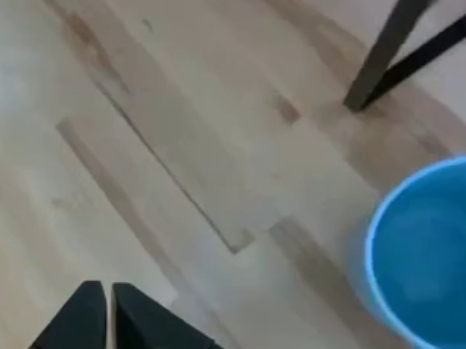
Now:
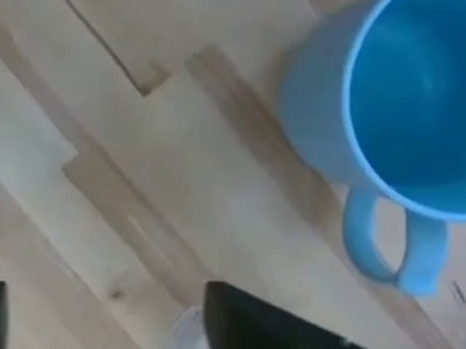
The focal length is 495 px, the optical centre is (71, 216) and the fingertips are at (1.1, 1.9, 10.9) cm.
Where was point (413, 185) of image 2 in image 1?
[455, 339]
